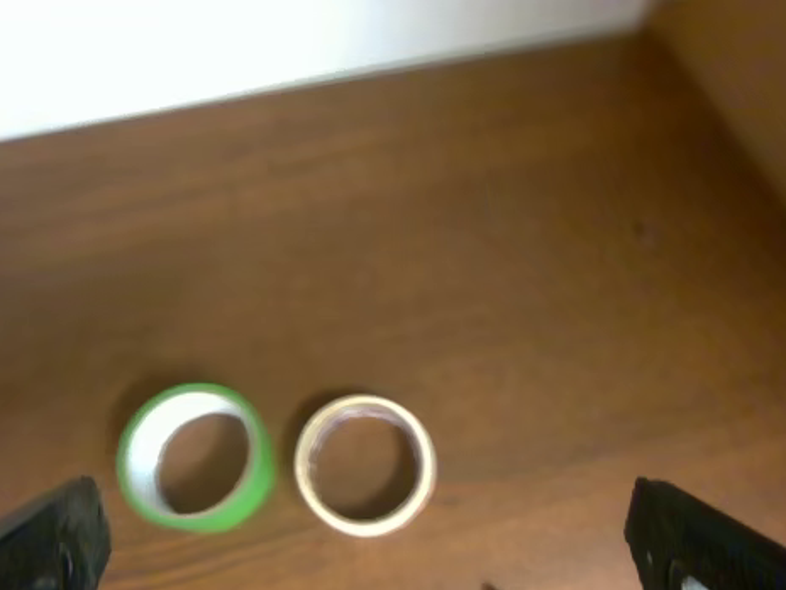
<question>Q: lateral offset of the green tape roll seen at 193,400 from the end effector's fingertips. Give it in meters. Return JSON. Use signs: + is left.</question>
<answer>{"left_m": 0.122}</answer>
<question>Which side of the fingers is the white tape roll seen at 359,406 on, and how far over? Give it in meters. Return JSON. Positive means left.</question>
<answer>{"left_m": 0.010}</answer>
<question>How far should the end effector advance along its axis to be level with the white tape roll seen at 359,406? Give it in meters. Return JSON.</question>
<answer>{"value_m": 0.253}</answer>
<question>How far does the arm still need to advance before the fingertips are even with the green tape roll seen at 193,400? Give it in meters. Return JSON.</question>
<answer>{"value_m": 0.238}</answer>
